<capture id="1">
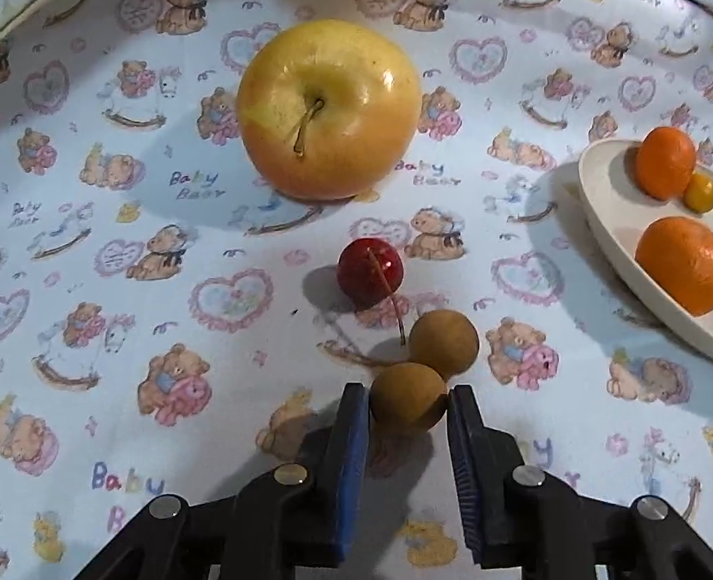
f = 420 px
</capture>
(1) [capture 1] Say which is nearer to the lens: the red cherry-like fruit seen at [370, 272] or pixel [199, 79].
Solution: the red cherry-like fruit seen at [370, 272]
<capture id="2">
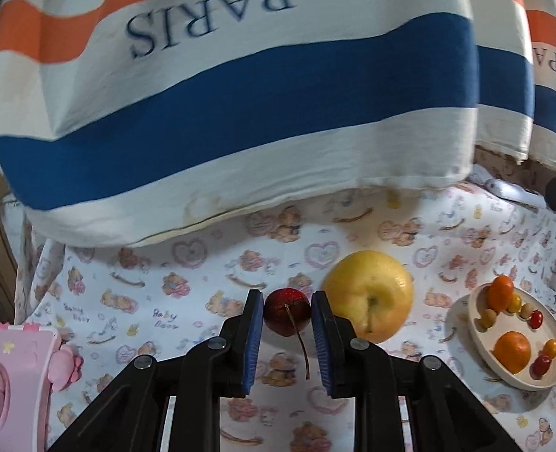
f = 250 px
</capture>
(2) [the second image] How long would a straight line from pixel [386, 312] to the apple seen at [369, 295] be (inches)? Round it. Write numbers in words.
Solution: one inch
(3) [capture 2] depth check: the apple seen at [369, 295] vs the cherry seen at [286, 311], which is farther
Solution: the apple
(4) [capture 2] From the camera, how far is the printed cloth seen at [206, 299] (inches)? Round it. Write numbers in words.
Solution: ten inches
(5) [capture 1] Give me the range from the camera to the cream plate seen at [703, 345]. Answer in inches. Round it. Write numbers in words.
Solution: five inches
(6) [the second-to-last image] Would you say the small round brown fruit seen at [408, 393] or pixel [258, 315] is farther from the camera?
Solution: pixel [258, 315]
